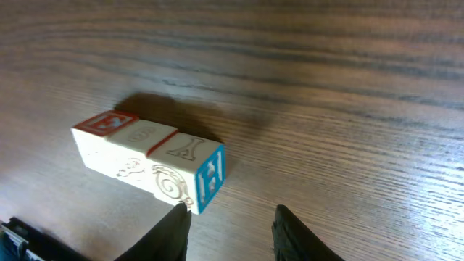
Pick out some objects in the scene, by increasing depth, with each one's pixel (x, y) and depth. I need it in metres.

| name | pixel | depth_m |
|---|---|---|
| white letter block | [188, 169] | 0.114 |
| white letter block | [130, 146] | 0.128 |
| white letter block | [90, 135] | 0.138 |

